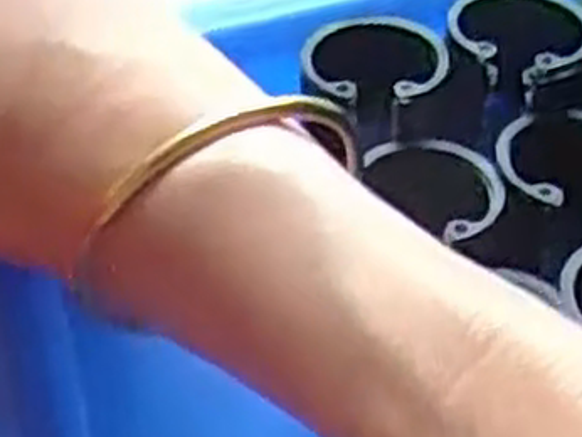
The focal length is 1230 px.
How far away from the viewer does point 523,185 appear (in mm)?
286

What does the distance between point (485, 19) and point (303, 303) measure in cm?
15.5

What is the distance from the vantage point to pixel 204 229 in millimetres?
205

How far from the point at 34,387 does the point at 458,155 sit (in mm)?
115

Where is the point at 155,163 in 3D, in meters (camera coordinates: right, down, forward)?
(-0.024, -0.009, 0.214)

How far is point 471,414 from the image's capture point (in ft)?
0.554

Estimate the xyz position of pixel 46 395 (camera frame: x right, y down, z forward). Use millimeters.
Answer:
(-55, 40, 271)

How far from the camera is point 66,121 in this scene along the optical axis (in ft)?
0.750

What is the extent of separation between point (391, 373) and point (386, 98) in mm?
136

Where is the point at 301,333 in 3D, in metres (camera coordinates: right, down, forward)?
(0.002, 0.018, 0.188)

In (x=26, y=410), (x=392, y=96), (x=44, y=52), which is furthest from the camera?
(x=392, y=96)

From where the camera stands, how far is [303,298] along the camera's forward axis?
0.189 m

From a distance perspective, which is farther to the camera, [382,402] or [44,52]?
[44,52]

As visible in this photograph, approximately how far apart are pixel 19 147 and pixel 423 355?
0.096 m

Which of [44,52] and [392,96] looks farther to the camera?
[392,96]

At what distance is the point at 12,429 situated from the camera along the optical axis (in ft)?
0.890

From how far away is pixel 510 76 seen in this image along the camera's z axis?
12.02 inches

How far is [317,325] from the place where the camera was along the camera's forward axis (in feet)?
0.611

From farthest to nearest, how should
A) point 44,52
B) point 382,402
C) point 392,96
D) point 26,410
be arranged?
point 392,96, point 26,410, point 44,52, point 382,402

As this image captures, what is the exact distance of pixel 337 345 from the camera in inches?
7.18

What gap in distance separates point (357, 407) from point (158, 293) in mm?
58

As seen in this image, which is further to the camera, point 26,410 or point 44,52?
point 26,410
